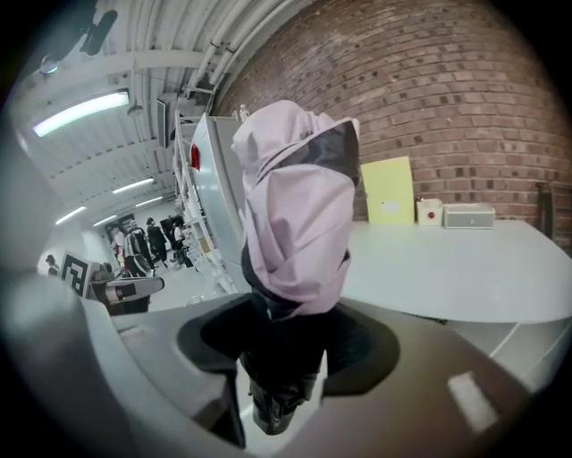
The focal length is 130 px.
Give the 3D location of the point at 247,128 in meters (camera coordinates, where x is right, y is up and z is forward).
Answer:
(-0.028, 0.072, 0.082)

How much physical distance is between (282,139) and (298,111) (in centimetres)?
2.9

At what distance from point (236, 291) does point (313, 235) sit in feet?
4.323

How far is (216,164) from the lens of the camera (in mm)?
558

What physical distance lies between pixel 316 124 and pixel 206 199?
922 mm

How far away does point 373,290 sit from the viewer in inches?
11.09

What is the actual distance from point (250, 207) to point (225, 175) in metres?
0.647

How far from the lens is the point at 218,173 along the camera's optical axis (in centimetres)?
56.6

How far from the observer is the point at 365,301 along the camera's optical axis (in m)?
0.262

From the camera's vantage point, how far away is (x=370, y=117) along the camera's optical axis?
52.0 centimetres

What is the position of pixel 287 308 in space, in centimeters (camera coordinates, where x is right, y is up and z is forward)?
(0.0, -4.2, 6.6)

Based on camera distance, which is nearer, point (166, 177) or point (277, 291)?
point (277, 291)

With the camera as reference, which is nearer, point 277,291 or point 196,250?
point 277,291

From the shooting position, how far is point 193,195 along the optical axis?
0.924 meters

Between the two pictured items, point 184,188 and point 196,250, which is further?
point 196,250

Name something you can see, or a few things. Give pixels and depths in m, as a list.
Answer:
- umbrella [299,207]: 0.061 m

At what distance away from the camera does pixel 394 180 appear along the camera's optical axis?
20.13 inches

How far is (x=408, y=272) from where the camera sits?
11.14 inches
